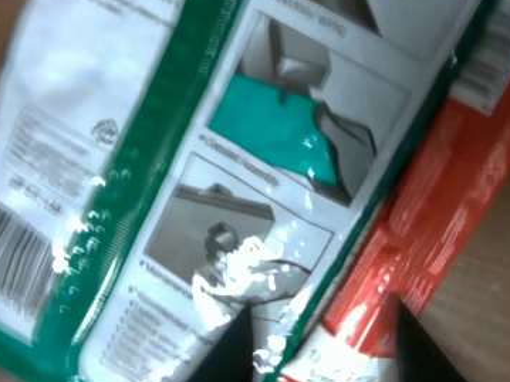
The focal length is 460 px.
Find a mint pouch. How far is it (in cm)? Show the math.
Pixel: (228, 75)
Endpoints: (24, 11), (377, 203)
Span in the image = sqrt((377 - 24)^2 + (203 - 11)^2) = 402 px
Physical span: about 13.2 cm
Distance from the camera = focal length * physical span / span in the image = 460 * 13.2 / 402 = 15.1 cm
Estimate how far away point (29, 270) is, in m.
0.163
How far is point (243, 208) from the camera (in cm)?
14.3
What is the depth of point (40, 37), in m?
0.151
